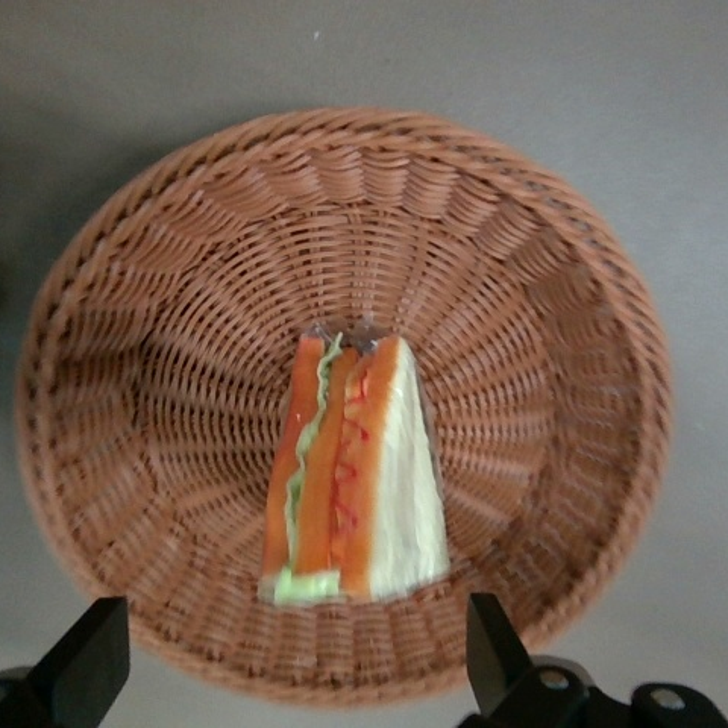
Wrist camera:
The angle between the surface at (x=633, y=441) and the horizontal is 47 degrees.
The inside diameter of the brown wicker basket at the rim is 26 centimeters.
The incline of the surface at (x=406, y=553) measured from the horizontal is 67 degrees.
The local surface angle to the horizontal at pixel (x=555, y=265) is 36 degrees.
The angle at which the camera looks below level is 74 degrees.
